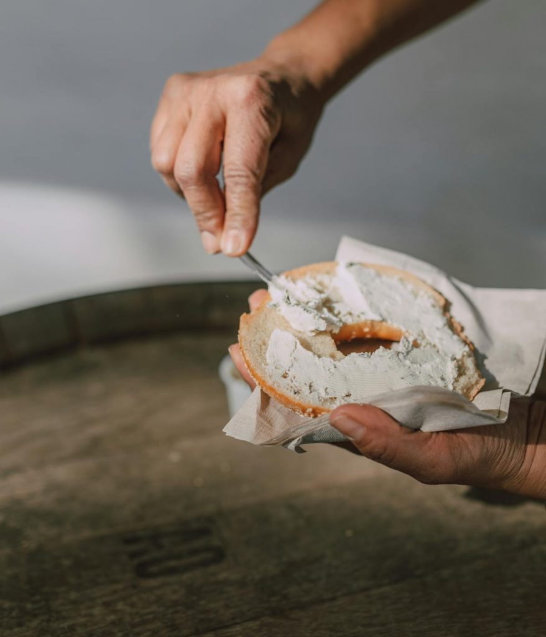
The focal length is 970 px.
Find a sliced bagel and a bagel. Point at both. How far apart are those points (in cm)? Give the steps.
Sliced bagel: pixel (327, 341), depth ≈ 45.8 cm
Bagel: pixel (347, 316), depth ≈ 47.6 cm
Difference in the image plane ≈ 1.6 cm
Depth difference = 47.6 - 45.8 = 1.8 cm
Distance = √(difference in the image plane² + depth difference²) = √(1.6² + 1.8²) = 2.4 cm
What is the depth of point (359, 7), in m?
0.62
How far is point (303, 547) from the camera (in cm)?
45.6
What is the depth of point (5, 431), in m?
0.52
